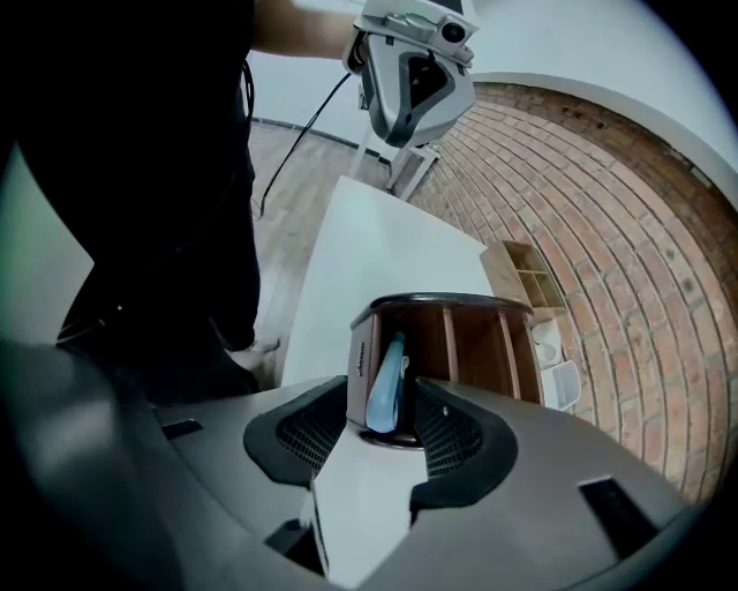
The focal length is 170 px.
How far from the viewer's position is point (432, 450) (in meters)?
0.072

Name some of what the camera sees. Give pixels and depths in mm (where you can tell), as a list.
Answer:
- dark caddy (461, 311): 120 mm
- blue knife (389, 364)

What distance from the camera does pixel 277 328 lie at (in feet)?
2.836

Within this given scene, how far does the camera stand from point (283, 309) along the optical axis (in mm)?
921

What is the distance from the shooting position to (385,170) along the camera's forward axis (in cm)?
234.9

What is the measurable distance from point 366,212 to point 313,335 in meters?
0.243

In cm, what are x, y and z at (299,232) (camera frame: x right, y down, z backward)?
(-54.6, -45.0, -121.1)

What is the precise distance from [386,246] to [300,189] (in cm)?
164.5

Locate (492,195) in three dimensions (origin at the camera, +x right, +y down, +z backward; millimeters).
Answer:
(538, -432, -625)

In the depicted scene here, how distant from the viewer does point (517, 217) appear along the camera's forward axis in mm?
508

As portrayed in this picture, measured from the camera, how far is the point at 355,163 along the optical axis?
1.216 metres

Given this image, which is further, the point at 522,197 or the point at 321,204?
the point at 321,204

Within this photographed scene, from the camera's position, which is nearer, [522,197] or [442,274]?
[442,274]

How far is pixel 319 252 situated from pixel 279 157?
234.7cm

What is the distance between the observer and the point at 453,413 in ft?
0.204

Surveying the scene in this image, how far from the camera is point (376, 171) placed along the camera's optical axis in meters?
2.210

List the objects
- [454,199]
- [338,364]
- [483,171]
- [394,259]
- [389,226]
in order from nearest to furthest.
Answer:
[338,364] < [394,259] < [389,226] < [483,171] < [454,199]

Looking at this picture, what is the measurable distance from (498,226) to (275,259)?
1.233 m
